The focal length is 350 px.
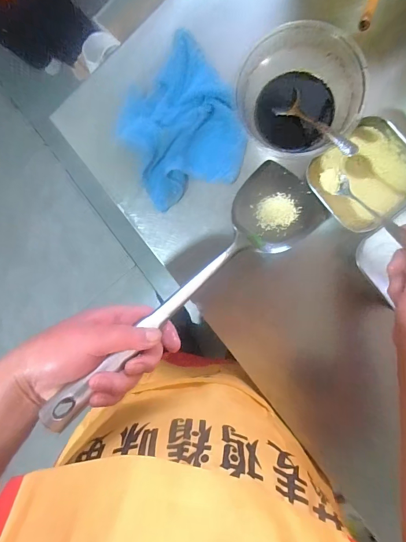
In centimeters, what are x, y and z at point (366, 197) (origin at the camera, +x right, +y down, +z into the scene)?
(20.2, -9.0, 43.1)

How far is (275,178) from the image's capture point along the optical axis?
0.406 metres

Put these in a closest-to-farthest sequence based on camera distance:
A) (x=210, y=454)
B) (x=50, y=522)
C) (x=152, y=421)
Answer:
1. (x=50, y=522)
2. (x=210, y=454)
3. (x=152, y=421)

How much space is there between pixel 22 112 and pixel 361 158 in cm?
141.1

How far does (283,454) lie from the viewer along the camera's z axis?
1.074 feet

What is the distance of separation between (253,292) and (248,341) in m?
0.123

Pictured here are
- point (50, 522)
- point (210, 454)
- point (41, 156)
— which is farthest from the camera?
point (41, 156)

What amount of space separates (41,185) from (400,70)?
1.402 m

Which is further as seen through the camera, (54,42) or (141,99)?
(54,42)

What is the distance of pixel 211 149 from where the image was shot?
469 millimetres

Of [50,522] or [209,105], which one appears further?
[209,105]

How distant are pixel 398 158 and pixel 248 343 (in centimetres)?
56.0

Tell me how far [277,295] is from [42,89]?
1211mm

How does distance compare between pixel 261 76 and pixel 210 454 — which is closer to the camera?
pixel 210 454

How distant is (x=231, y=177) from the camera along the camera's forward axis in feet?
1.564

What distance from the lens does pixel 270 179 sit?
40.6 centimetres

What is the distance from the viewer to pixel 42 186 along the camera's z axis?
59.33 inches

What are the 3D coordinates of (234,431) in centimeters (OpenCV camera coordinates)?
(2.9, 14.8, 32.4)

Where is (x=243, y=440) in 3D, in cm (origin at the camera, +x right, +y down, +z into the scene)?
(3.6, 15.3, 31.6)

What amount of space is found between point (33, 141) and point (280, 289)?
120.8 cm

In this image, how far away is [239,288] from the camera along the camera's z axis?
0.868 meters

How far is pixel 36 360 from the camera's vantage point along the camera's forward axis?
0.926 feet

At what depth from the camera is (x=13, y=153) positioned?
1450 millimetres
